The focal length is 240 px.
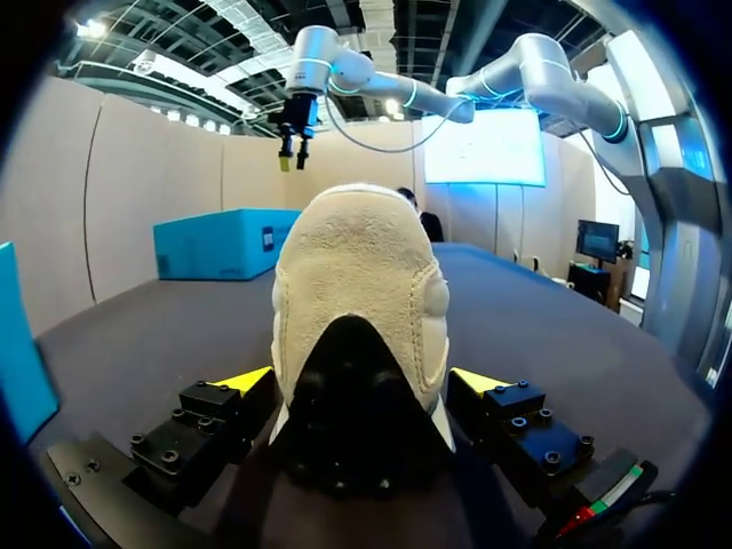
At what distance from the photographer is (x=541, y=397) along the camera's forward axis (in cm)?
6.0

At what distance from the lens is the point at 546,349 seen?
0.590 ft

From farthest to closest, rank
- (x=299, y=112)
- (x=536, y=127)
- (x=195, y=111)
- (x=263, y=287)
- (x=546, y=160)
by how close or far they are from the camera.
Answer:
(x=195, y=111)
(x=546, y=160)
(x=536, y=127)
(x=299, y=112)
(x=263, y=287)

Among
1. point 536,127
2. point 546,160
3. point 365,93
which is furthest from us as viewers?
point 546,160

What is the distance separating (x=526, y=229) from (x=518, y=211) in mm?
186

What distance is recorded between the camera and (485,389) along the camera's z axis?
0.080 metres

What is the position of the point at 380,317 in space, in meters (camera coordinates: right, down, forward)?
(0.005, 0.010, 0.067)

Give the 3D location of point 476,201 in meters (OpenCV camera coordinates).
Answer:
(1.037, -0.722, 1.981)

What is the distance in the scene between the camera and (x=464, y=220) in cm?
206.5

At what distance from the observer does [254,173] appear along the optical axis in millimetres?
2309

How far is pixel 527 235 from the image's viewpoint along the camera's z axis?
1.865 metres

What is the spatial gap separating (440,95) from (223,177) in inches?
91.72

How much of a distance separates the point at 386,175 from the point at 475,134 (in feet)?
3.214

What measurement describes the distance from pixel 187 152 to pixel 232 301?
2.139m

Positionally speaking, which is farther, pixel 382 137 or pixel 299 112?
pixel 382 137

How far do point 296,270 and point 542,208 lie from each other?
8.247ft

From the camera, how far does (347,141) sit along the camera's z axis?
2.273m

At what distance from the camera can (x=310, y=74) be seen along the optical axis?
1.235ft

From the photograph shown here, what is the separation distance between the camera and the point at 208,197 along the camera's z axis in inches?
76.96

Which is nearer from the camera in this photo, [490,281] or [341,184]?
[490,281]

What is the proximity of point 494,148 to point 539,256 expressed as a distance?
1.128 meters

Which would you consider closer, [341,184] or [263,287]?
[263,287]

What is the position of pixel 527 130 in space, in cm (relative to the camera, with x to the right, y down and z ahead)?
(125.5, -114.2, 126.7)
